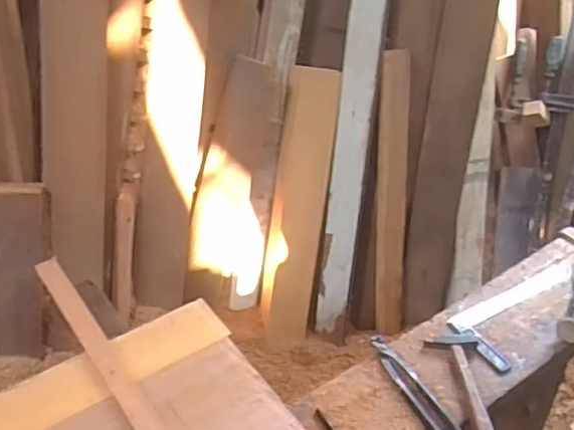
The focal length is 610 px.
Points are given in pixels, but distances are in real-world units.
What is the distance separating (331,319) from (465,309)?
0.46 meters

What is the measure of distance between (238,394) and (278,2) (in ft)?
2.61

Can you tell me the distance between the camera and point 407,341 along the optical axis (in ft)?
3.39

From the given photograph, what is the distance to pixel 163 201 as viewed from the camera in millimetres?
1279

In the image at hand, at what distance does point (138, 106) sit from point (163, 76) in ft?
0.25

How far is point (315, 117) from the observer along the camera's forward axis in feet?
4.36

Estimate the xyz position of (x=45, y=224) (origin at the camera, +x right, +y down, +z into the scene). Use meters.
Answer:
(-0.446, 0.018, 1.131)

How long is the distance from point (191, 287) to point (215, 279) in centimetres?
5.8

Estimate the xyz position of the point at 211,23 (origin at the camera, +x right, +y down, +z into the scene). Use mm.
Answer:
(-148, -377, 1196)

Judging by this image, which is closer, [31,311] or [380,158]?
[31,311]

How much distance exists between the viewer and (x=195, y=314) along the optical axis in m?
0.98

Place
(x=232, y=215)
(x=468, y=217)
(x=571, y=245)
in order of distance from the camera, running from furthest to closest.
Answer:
(x=468, y=217)
(x=232, y=215)
(x=571, y=245)

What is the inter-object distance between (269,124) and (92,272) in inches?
19.21

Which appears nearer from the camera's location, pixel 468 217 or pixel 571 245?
pixel 571 245

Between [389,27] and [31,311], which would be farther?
[389,27]

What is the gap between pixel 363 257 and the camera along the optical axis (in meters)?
1.50

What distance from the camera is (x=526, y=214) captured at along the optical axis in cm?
158.4

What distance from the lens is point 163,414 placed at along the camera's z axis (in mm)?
838

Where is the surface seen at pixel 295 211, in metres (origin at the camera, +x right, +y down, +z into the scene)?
(0.018, -0.008, 1.372)

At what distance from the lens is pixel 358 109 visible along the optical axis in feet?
4.33

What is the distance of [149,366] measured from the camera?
901 millimetres

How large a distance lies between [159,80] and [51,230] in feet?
1.15

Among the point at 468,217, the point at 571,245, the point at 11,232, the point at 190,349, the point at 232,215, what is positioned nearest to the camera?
the point at 190,349
